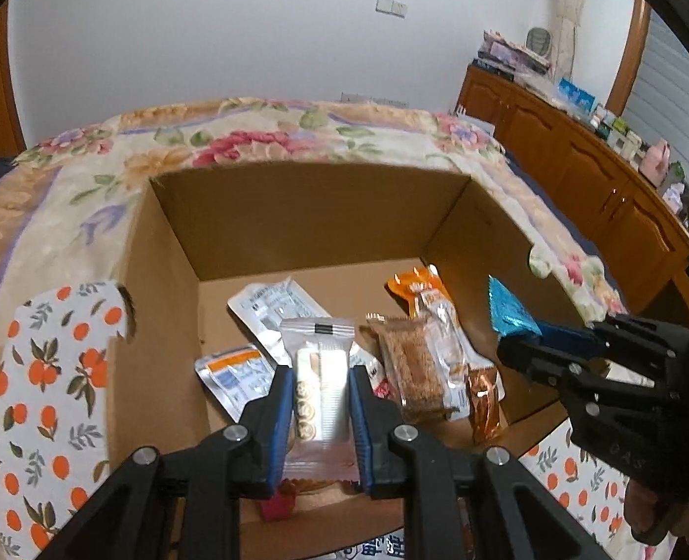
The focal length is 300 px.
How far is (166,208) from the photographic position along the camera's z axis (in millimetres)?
208

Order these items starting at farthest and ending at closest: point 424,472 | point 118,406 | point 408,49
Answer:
point 408,49, point 118,406, point 424,472

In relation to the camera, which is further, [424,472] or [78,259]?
[78,259]

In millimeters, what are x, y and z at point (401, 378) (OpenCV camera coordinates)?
(47, 79, 234)

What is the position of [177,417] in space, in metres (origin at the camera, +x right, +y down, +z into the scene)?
(-0.097, 0.080, 0.146)

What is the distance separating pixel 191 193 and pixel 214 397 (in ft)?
0.53

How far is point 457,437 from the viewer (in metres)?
0.23

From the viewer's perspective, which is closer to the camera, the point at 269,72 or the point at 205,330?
the point at 205,330

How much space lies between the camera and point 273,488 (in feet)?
0.21

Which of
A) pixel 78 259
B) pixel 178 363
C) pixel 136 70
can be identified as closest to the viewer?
pixel 178 363

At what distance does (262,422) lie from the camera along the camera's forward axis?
8.2cm

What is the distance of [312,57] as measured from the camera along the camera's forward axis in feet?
4.03

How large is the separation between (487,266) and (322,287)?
17.0cm

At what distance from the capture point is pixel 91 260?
0.962 feet

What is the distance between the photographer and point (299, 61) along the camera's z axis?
1.22 meters

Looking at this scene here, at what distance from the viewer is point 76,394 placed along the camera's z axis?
0.568 feet

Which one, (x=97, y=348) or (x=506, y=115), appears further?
(x=506, y=115)

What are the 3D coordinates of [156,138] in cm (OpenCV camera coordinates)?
(-40.9, -32.3, 52.5)

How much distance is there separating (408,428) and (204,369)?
0.18 metres

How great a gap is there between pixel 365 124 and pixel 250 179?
23.74 inches

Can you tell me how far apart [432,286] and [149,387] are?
0.28 m

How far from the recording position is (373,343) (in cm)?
27.6

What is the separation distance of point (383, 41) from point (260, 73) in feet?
2.20
